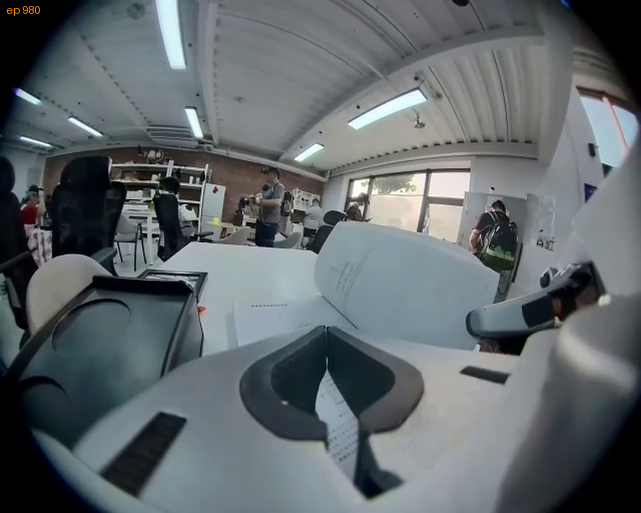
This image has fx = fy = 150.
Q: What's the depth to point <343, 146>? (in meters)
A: About 3.14 metres
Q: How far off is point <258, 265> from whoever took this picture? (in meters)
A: About 0.45 metres
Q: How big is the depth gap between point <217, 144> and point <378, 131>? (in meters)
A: About 0.69 metres
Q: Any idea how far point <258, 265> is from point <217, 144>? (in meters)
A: About 4.56 metres
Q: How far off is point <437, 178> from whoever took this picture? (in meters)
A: About 2.50 metres
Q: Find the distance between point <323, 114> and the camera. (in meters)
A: About 2.03 metres
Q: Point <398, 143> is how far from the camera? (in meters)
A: About 2.47 metres
